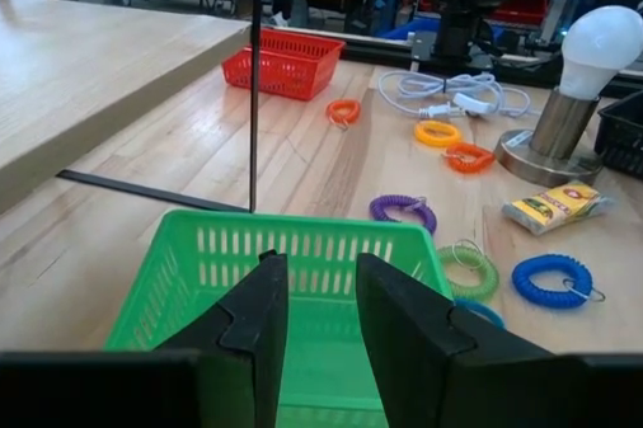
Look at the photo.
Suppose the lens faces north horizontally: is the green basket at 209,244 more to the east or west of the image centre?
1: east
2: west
2
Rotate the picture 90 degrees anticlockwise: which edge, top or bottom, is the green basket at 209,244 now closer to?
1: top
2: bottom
2
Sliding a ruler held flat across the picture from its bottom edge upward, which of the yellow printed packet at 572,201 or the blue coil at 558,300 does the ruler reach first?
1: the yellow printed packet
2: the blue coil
2
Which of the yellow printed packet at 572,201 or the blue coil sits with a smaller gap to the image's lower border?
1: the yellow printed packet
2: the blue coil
2
